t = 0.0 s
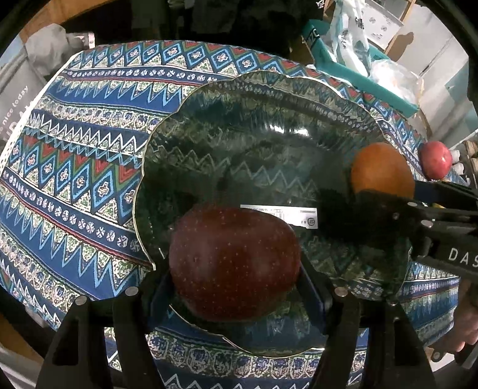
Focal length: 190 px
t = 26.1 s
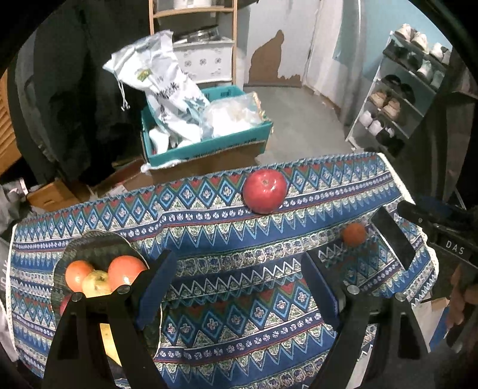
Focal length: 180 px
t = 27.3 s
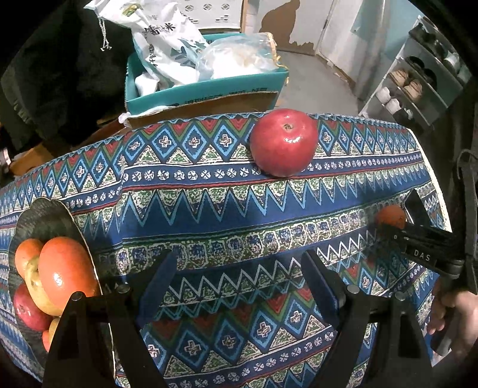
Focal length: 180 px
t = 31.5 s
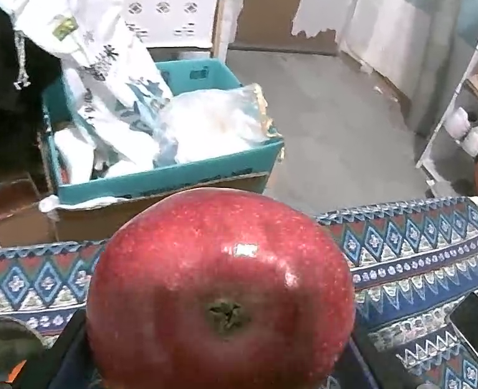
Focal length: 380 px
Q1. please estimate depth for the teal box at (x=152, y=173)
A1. approx. 509 mm

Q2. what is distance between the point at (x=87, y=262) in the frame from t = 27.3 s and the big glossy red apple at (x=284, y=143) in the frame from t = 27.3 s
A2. approx. 195 mm

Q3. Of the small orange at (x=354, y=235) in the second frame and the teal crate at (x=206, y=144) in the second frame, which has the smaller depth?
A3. the small orange

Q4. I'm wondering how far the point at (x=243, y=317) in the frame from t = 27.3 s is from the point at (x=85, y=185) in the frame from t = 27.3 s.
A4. approx. 241 mm

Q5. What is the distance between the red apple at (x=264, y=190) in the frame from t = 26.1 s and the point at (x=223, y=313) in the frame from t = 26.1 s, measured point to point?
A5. approx. 188 mm

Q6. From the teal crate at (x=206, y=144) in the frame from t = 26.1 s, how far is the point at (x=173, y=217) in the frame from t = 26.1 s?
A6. approx. 235 mm

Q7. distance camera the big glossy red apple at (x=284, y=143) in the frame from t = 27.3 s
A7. approx. 158 mm

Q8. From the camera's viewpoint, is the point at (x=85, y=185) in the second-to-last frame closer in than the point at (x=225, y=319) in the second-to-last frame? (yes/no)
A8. no

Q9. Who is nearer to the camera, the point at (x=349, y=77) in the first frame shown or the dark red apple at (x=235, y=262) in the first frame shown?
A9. the dark red apple at (x=235, y=262) in the first frame shown

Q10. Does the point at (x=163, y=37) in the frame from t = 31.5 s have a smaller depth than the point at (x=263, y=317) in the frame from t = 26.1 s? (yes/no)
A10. no

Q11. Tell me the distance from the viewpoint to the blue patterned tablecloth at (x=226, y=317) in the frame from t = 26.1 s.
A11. approx. 213 mm

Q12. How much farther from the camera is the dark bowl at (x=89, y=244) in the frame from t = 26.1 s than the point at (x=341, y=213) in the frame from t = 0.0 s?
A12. 69 mm

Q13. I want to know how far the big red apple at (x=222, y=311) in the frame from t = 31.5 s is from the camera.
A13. approx. 75 mm

